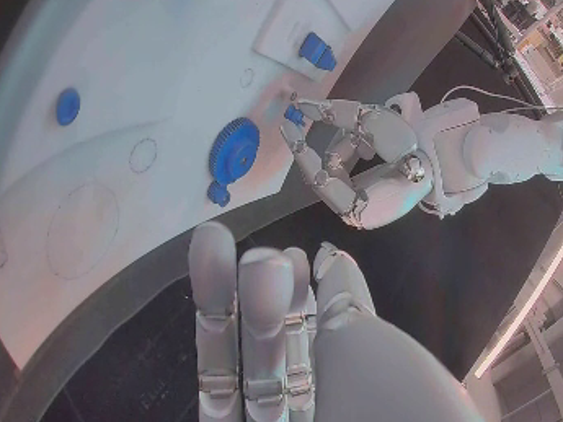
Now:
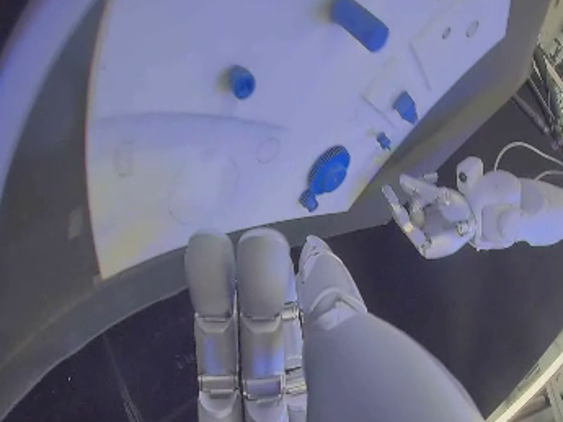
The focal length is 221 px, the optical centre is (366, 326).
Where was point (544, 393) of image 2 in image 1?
[523, 330]
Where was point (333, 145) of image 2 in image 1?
[231, 120]
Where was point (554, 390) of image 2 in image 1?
[532, 324]
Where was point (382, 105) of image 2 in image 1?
[284, 55]
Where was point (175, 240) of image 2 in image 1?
[73, 298]
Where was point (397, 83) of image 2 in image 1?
[298, 25]
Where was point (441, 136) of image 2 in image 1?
[376, 84]
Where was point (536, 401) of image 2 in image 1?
[516, 339]
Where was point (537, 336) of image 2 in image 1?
[509, 277]
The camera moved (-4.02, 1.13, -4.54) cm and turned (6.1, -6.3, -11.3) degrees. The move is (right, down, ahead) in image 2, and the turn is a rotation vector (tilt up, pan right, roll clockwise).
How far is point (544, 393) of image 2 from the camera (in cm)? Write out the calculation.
Match in image 1: (523, 330)
Lens distortion: too large to triangulate
Estimated depth ≈ 217.6 cm
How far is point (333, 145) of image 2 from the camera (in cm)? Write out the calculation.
Match in image 1: (231, 120)
Lens distortion: too large to triangulate
Estimated depth ≈ 22.8 cm
